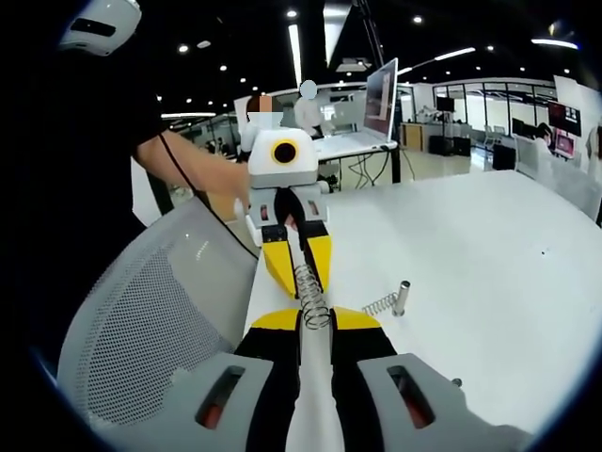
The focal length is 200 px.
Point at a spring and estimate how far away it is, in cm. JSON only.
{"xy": [314, 310], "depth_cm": 12.2}
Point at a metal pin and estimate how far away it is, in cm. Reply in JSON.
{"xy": [404, 287], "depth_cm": 19.4}
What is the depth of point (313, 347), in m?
0.205
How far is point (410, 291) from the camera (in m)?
0.250
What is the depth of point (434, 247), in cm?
31.7
